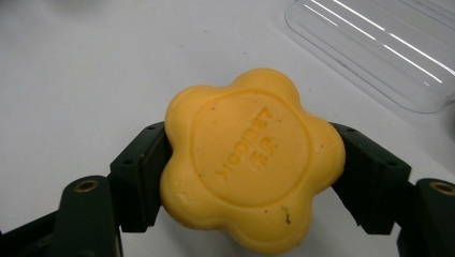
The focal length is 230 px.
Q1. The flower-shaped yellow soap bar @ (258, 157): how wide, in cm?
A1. Around 5.6 centimeters.

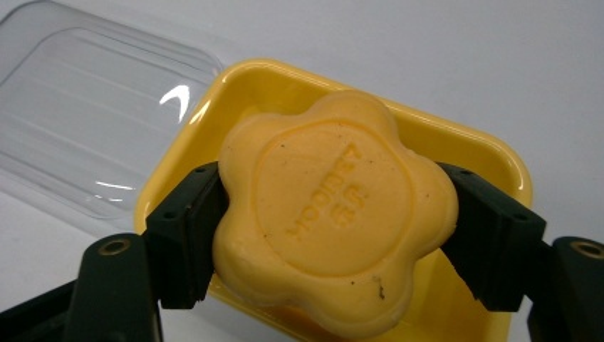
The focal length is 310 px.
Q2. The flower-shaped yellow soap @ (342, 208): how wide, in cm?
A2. Around 5.5 centimeters.

